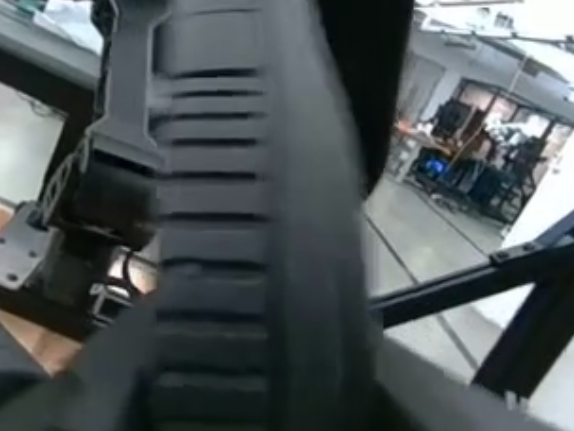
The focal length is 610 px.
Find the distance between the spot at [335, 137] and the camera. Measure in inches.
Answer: 3.0
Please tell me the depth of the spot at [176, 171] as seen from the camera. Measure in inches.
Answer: 2.9
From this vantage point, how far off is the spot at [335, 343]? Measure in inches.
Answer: 2.8
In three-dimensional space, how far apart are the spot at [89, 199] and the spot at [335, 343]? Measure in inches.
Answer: 15.0
